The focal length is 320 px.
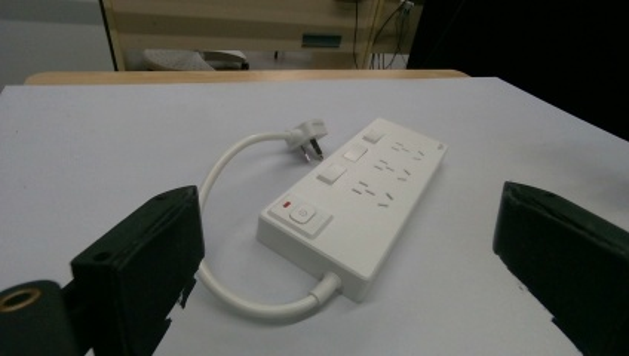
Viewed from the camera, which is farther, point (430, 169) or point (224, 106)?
point (224, 106)

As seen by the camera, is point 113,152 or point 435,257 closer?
point 435,257

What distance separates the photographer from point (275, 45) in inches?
58.67

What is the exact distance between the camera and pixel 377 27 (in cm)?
163.2

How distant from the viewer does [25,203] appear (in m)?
0.227

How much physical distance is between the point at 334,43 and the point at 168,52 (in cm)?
93.1

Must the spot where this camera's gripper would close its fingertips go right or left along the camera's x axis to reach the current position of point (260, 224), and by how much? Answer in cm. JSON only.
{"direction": "left", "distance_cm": 4.7}

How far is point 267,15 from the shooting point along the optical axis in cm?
140.2

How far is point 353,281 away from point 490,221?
6.61 inches

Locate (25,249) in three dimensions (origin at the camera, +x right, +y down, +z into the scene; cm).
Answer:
(-17.9, 4.4, 19.8)

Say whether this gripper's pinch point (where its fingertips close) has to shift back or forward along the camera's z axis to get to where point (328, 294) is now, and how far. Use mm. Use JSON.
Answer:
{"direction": "forward", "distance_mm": 83}

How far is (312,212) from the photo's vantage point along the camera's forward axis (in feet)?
0.742

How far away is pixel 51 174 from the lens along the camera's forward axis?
253 millimetres

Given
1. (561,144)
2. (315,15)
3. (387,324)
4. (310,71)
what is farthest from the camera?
(315,15)

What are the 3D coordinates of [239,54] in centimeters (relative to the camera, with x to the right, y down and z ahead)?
(-47.0, -77.5, 200.6)

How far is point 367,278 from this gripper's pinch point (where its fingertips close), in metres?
0.099

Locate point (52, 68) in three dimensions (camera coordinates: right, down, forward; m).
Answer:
(-0.931, -0.388, 1.134)

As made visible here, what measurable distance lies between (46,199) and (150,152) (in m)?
0.086

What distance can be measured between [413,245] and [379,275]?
0.149ft

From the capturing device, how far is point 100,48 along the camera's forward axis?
1.163m

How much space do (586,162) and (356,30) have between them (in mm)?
1396

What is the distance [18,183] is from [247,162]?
0.567 ft

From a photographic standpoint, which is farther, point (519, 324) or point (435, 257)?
point (435, 257)

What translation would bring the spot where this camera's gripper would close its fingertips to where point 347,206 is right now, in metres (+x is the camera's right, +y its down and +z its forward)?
(0.015, 0.014, 0.127)

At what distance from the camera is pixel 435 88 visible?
0.561 metres

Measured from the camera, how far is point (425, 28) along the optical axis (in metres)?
1.501

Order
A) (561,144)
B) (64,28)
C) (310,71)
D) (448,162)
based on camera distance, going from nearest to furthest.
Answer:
(448,162) < (561,144) < (310,71) < (64,28)
